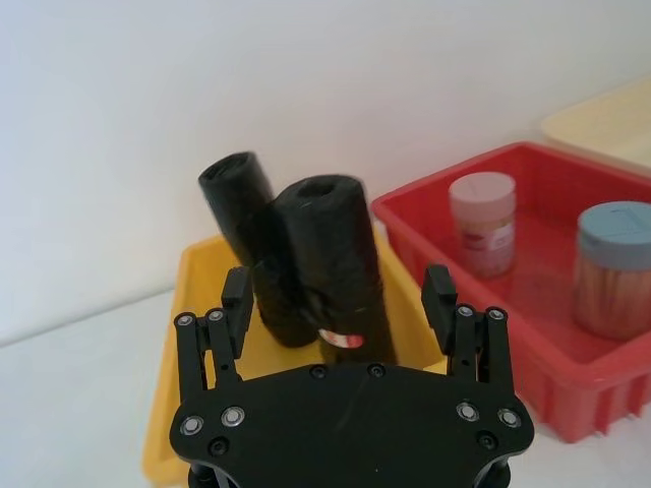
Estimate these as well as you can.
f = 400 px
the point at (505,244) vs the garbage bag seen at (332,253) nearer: The garbage bag seen at (332,253)
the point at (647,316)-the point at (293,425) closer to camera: The point at (293,425)
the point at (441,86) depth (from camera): 44.0 centimetres
